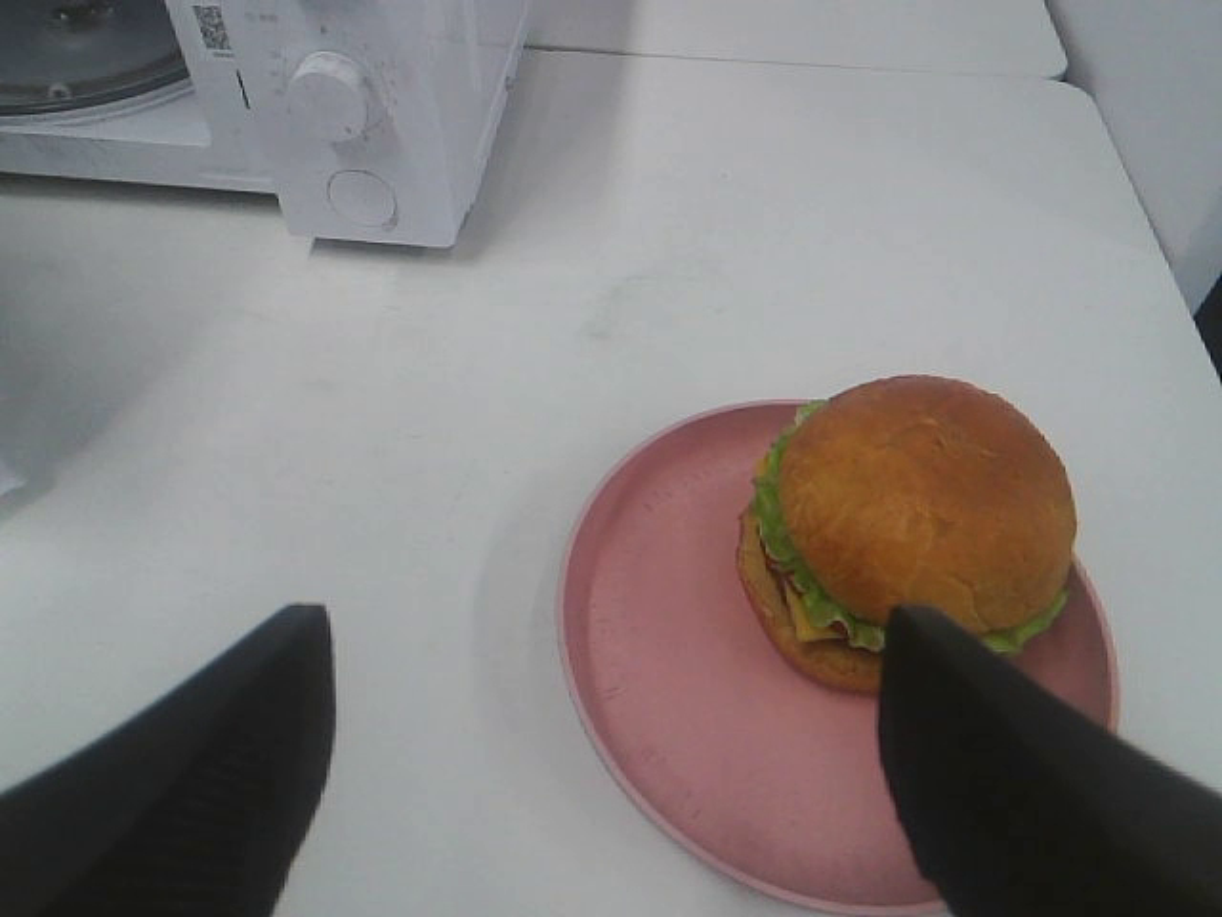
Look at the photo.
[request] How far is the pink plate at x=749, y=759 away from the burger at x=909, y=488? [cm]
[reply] ~11.9 cm
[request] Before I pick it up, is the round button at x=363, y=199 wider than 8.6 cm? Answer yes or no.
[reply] no
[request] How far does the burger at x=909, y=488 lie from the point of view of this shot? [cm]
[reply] ~31.6 cm
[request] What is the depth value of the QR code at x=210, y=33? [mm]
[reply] ~441 mm
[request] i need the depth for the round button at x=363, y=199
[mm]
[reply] ~502 mm
